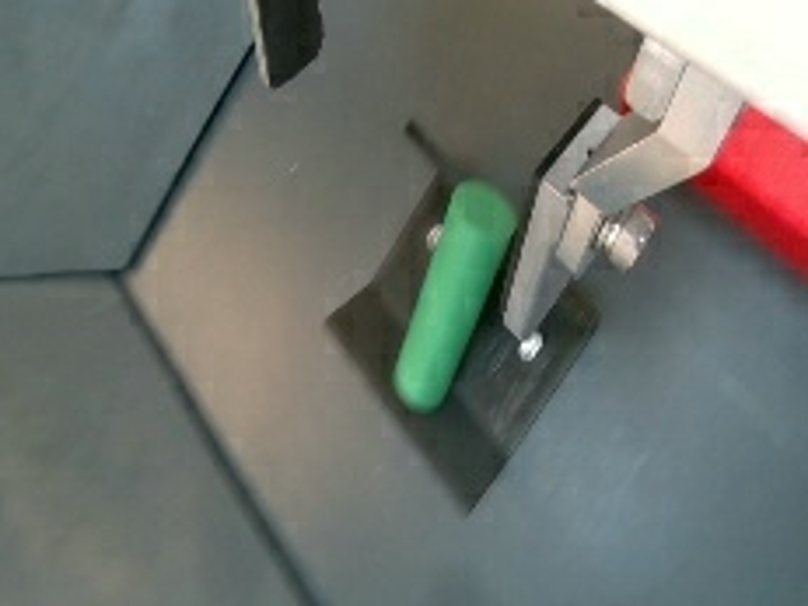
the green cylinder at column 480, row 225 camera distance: 25.5 cm
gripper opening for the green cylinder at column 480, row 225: 3.0 cm
